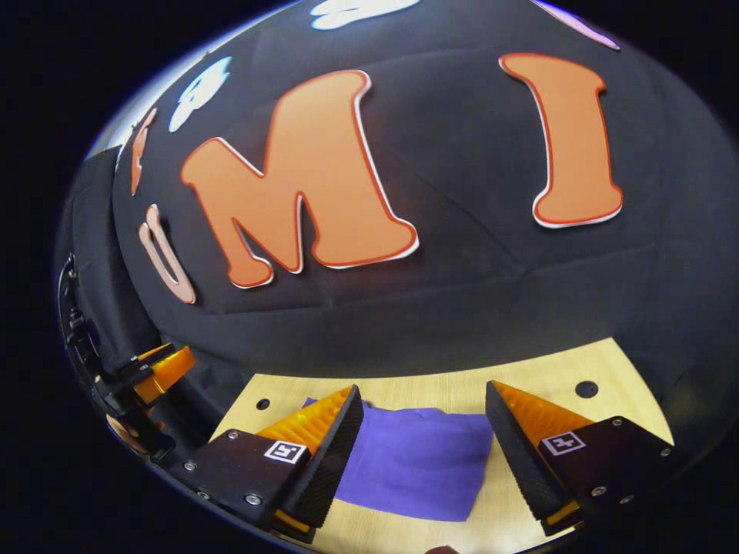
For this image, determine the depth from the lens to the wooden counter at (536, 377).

40.5 centimetres.

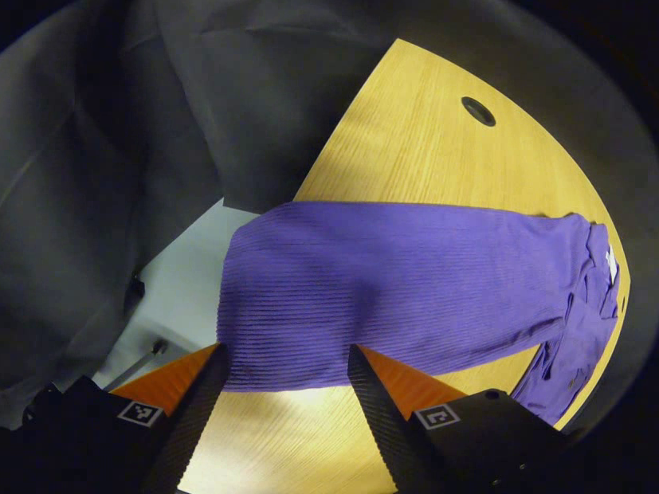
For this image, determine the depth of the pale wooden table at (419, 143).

22.2 centimetres.

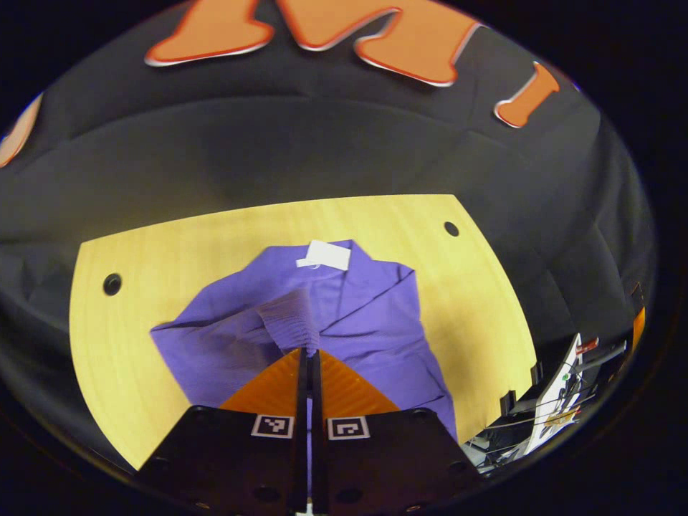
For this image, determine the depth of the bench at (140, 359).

25.1 centimetres.

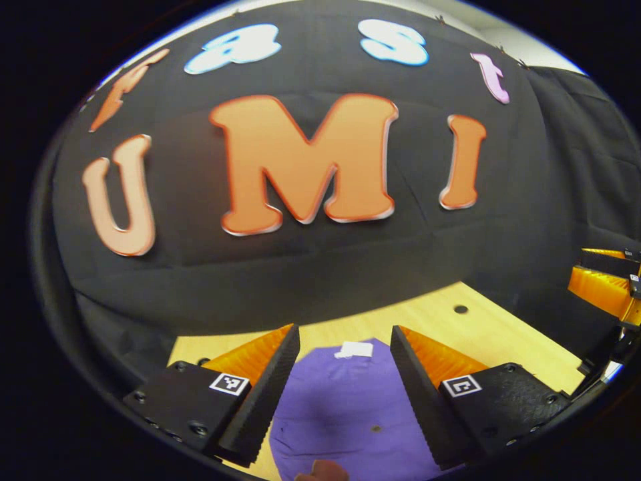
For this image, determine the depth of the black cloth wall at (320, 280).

57.1 centimetres.

